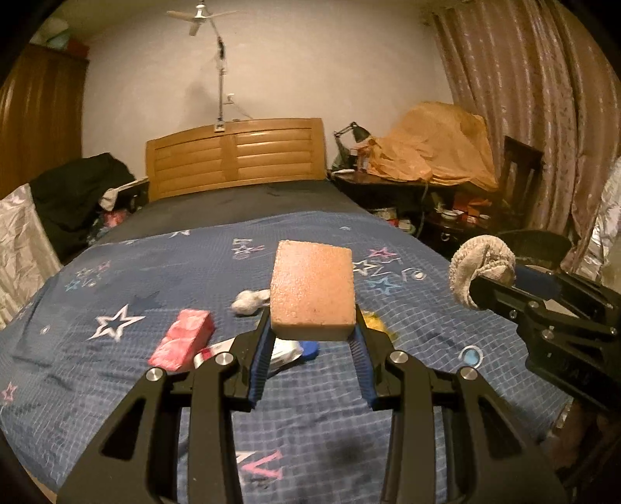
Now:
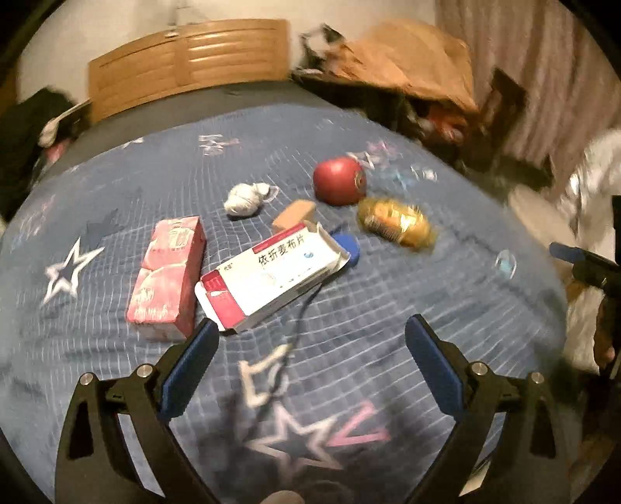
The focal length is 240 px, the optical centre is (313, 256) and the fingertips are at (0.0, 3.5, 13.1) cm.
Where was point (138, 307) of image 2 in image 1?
[157, 357]
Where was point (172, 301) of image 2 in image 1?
[177, 359]
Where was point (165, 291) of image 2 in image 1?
[176, 353]
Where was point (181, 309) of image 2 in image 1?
[182, 365]
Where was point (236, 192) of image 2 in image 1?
[241, 296]
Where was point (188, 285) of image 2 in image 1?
[191, 353]
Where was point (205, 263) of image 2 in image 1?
[210, 342]
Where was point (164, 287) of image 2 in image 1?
[175, 350]
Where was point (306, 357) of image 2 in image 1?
[251, 412]
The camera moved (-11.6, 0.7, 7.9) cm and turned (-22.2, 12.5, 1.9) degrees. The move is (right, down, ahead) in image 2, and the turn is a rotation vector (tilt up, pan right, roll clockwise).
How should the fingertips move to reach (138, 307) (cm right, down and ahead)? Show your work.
In image 1: (157, 357)
Lens distortion: too large to triangulate
Depth by eye: about 15.8 cm
Right of the camera: about -14.6 cm
Down from the camera: about 4.3 cm
Offset = (right, down, depth) - fingertips = (-14.6, 4.3, 15.8) - (0.0, 3.5, 13.1) = (-14.6, 0.8, 2.7) cm
If I closed now, would that point be between the fingertips? no
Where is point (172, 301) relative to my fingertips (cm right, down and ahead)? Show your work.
In image 1: (177, 359)
Lens distortion: too large to triangulate
Depth by eye: about 16.8 cm
Right of the camera: about -11.5 cm
Down from the camera: about 3.7 cm
Offset = (right, down, depth) - fingertips = (-11.5, 3.7, 16.8) - (0.0, 3.5, 13.1) = (-11.5, 0.2, 3.7) cm
If I closed now, would that point be between the fingertips? no
